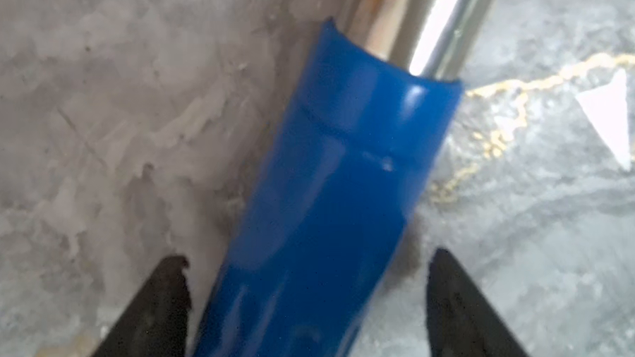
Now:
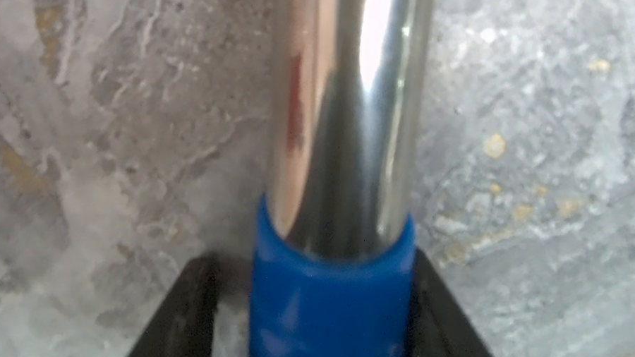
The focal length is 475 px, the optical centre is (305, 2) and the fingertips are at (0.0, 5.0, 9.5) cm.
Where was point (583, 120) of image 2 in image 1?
out of view
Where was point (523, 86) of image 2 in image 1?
[625, 330]
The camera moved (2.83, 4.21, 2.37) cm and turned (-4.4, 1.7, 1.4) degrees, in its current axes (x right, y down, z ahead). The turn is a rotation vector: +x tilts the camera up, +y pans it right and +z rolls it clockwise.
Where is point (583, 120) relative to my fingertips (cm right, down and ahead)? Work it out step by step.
Match in image 1: out of view, so can't triangulate
Estimated depth ≈ 8.6 cm
Right of the camera ≈ 5.1 cm
Down from the camera ≈ 2.0 cm
Offset = (right, down, depth) - fingertips = (5.1, 2.0, 8.6) - (0.0, 5.0, 9.5) = (5.1, -3.0, -0.9) cm
Is that point where the fingertips would close? no
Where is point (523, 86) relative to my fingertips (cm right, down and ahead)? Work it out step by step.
Match in image 1: (625, 330)
Lens distortion: small, but non-square pixels can throw off triangulation
Estimated depth ≈ 8.4 cm
Right of the camera = (x - centre x) · depth / focal length = (523 - 305) · 8.4 / 475 = 3.9 cm
Down from the camera = (y - centre y) · depth / focal length = (86 - 2) · 8.4 / 475 = 1.5 cm
Offset = (right, down, depth) - fingertips = (3.9, 1.5, 8.4) - (0.0, 5.0, 9.5) = (3.9, -3.5, -1.1) cm
Is that point where the fingertips would close? no
